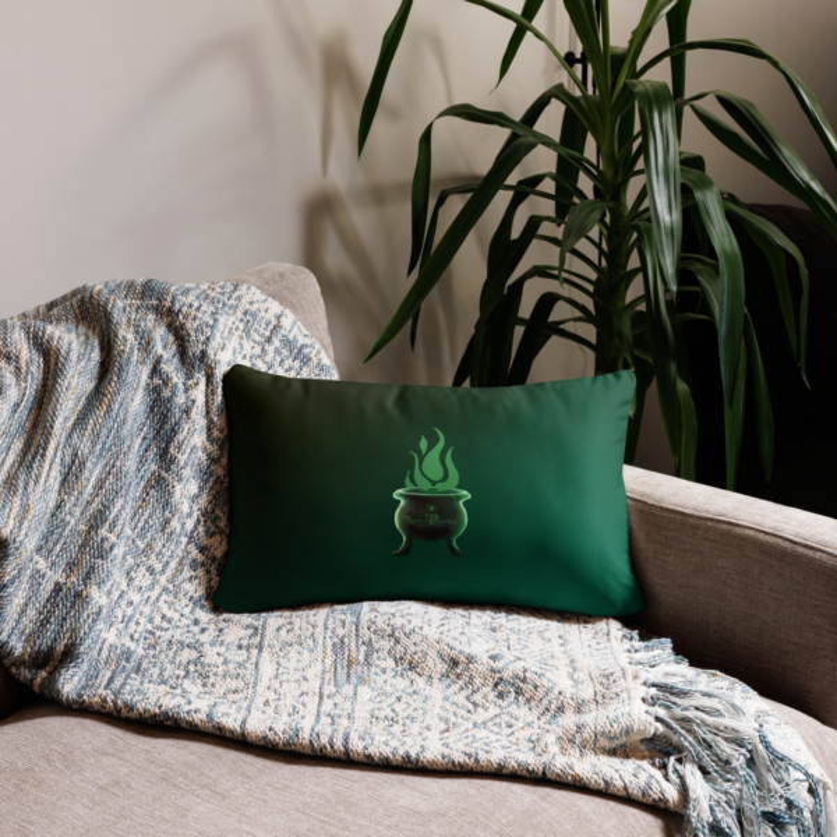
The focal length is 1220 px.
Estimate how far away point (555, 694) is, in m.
1.37
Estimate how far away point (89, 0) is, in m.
1.88
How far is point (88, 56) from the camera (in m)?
1.90
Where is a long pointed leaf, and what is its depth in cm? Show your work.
Pixel: (660, 335)
Edge pixels: (643, 223), (677, 458)
Apparent size = √((677 - 643)² + (458 - 223)²) = 237 px
Physical size ≈ 33.2 cm
Distance from the camera = focal length × physical size / apparent size = 1220 × 33.2 / 237 = 170.9 cm
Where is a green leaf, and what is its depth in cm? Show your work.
Pixel: (726, 272)
Edge pixels: (700, 172), (731, 401)
Apparent size = √((731 - 700)² + (401 - 172)²) = 231 px
Physical size ≈ 32.0 cm
Distance from the camera = focal length × physical size / apparent size = 1220 × 32.0 / 231 = 169.0 cm
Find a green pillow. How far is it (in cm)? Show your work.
Pixel: (428, 495)
Edge pixels: (232, 491), (625, 500)
Apparent size = √((625 - 232)² + (500 - 491)²) = 393 px
Physical size ≈ 49.4 cm
Distance from the camera = focal length × physical size / apparent size = 1220 × 49.4 / 393 = 153.4 cm
